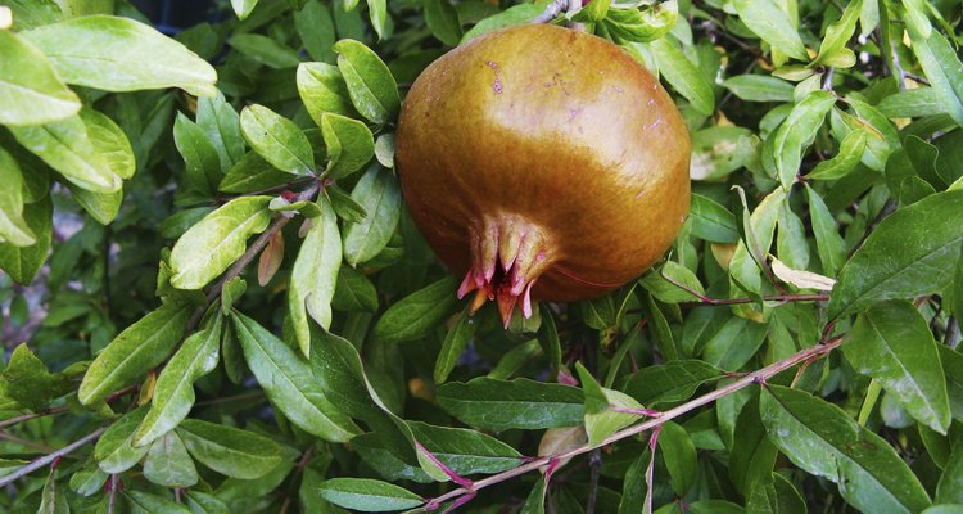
Operator: What's your best estimate of how long the narrow pointed leaf at x=122, y=57 is?
A. 12 mm
B. 5 mm
C. 24 mm
D. 52 mm
Robot: D
Operator: Give me the range from the camera to the ripe pomegranate fruit.
A. 1291 mm
B. 2421 mm
C. 367 mm
D. 689 mm
Robot: C
Operator: To grasp the dark green leaf at x=902, y=360, what opening width is needed?
A. 19 mm
B. 9 mm
Robot: A
